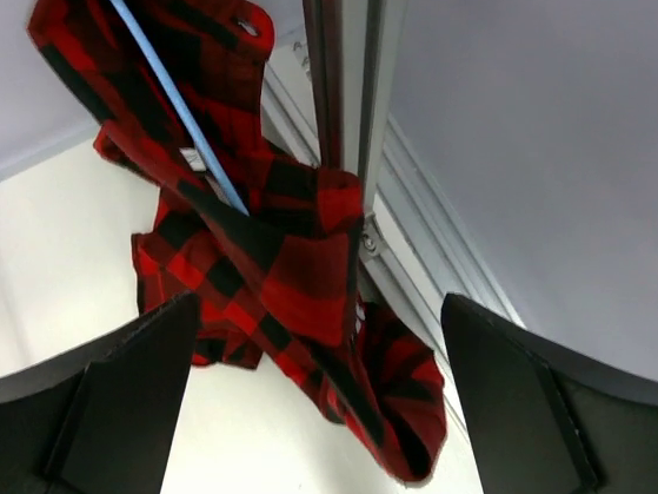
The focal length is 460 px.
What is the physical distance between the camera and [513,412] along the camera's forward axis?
9.8 cm

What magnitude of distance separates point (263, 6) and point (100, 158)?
294 mm

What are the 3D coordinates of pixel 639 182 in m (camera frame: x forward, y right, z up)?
(0.280, 0.189, 0.039)

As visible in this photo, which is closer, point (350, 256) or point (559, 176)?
point (350, 256)

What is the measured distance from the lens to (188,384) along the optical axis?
0.528 metres

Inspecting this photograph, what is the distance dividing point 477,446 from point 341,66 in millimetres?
186

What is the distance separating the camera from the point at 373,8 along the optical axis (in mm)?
203

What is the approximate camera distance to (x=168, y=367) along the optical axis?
0.407ft

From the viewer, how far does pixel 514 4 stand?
300mm

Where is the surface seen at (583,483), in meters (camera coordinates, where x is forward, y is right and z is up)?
(0.072, 0.040, -0.037)

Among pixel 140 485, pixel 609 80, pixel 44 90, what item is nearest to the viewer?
pixel 140 485

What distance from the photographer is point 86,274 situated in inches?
22.29

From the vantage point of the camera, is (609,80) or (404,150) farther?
(404,150)

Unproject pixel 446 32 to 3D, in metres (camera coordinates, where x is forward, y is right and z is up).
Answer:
(0.392, 0.101, 0.183)

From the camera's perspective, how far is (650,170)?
26.9 cm

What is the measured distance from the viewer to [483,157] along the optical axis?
44.4 centimetres

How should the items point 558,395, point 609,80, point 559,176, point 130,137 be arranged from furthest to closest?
point 559,176
point 609,80
point 130,137
point 558,395

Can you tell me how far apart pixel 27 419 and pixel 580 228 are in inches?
14.76

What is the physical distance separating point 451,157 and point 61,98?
18.99 inches

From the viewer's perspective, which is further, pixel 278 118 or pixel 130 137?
pixel 278 118

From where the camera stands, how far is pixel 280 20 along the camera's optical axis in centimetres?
63.4

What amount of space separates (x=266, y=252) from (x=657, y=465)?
11.6 centimetres

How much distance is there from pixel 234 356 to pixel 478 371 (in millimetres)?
427
